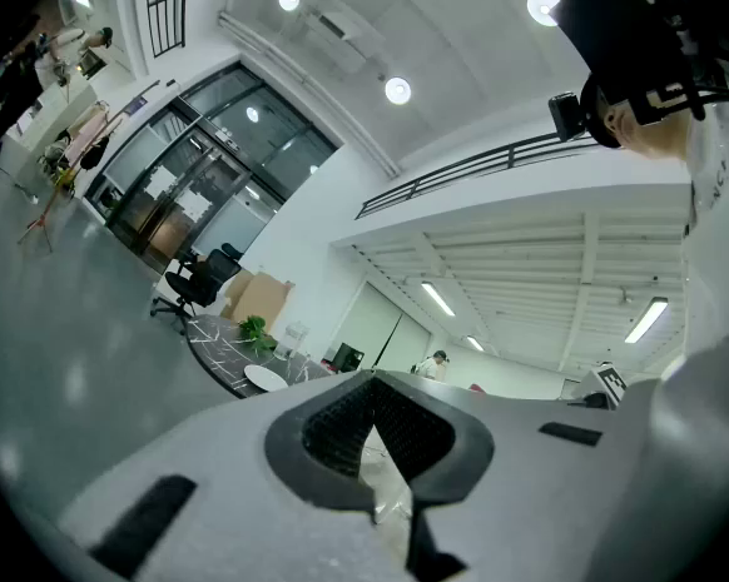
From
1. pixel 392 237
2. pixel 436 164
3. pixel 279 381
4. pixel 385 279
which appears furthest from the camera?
pixel 385 279

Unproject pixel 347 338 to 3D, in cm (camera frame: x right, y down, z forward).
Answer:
(-37.7, 106.2, 414.8)

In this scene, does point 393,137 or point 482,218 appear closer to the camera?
point 482,218

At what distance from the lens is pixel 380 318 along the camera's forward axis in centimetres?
461.9

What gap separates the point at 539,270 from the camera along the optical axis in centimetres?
178.3

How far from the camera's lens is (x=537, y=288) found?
2021mm

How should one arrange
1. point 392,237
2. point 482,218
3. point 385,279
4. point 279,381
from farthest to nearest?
point 385,279, point 392,237, point 482,218, point 279,381

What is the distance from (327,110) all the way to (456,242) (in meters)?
3.801

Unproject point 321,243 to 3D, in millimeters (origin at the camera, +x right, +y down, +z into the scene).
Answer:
(-826, -902, 3482)

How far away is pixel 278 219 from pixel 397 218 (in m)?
2.114

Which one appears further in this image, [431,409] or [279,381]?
[279,381]

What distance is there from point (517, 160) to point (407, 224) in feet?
4.851

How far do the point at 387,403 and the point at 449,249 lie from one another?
2693mm

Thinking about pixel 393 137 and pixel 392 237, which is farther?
pixel 393 137

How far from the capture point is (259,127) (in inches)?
104.90

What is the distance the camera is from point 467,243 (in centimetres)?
215.0

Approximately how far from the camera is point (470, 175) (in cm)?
193.1

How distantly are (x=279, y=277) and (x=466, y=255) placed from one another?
298.5 cm

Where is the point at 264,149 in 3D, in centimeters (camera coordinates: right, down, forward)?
(-192.4, -265.9, 282.2)

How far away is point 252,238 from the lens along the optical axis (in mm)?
3012

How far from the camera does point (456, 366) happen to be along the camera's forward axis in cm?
559.5

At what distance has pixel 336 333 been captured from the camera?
3826 mm

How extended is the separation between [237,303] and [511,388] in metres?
6.719
